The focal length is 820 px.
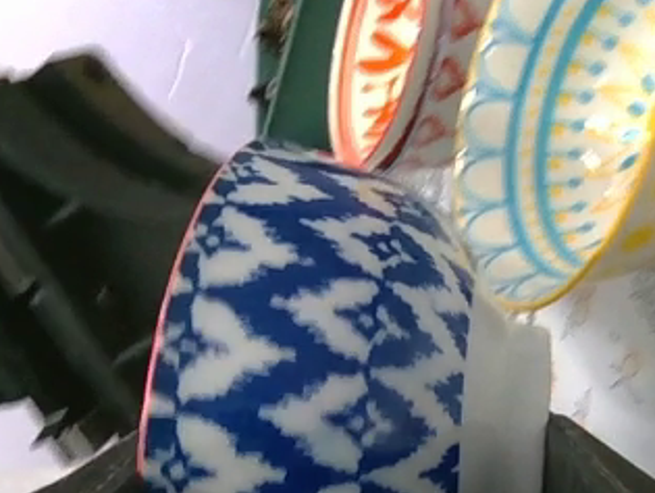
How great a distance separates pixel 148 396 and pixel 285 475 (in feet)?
0.07

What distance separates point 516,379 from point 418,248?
0.03 meters

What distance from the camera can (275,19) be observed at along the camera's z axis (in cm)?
72.4

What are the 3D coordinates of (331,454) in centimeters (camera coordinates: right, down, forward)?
(0.1, 3.0, 11.4)

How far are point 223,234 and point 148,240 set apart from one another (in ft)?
0.28

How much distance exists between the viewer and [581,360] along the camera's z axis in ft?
0.94

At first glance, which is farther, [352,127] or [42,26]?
[42,26]

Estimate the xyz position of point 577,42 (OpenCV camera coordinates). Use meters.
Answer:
(0.083, -0.067, 0.274)

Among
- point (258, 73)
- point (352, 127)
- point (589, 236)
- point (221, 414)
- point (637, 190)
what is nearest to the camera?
point (221, 414)

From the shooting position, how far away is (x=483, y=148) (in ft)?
0.94

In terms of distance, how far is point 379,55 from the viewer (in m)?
0.42

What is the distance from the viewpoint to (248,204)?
0.13 m

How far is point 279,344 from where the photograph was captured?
0.12 metres

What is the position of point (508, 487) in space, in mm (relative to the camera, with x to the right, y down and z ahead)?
(30, 40, 132)

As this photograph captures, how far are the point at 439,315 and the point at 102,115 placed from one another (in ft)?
0.45

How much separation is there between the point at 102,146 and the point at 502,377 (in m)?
0.14

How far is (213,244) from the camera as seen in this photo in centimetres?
12.4

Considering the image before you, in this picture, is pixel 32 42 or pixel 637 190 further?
pixel 32 42

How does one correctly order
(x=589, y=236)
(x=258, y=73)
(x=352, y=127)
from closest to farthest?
(x=589, y=236), (x=352, y=127), (x=258, y=73)

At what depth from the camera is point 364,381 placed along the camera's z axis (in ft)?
0.39

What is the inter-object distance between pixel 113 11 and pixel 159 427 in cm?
72.7

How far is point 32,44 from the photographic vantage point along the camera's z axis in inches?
30.34

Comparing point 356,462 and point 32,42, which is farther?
point 32,42
